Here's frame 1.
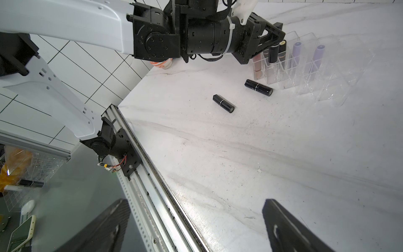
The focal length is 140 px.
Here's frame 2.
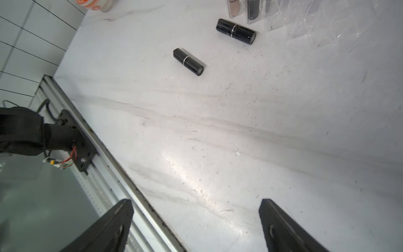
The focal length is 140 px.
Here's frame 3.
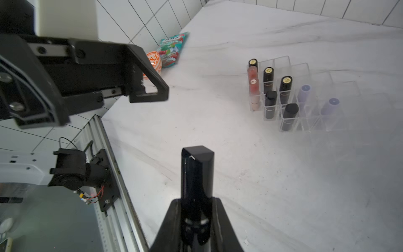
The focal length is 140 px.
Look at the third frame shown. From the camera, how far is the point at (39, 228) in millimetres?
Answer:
498mm or so.
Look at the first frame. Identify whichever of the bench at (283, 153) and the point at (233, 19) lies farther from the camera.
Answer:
The bench at (283, 153) is further.
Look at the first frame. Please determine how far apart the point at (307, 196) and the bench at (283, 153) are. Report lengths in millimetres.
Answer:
Around 84mm.
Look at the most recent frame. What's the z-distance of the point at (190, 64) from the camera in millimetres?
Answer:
It's about 519mm away.
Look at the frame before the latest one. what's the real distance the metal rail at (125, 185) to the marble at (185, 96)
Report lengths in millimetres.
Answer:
My estimate is 232mm.
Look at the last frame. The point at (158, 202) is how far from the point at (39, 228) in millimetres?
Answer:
Roughly 506mm in a straight line.
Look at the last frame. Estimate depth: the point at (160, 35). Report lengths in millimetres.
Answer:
About 638mm.
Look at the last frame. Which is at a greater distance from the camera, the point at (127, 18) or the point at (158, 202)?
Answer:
The point at (127, 18), I'd say.
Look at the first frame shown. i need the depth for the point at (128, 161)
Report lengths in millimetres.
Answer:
Roughly 480mm from the viewpoint.
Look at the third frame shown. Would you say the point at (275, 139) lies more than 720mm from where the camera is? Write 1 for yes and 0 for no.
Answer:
0
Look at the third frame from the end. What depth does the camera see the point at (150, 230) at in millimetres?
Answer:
Maybe 358mm.
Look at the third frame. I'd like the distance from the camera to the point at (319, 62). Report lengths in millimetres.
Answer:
The camera is 336mm from the point at (319, 62).
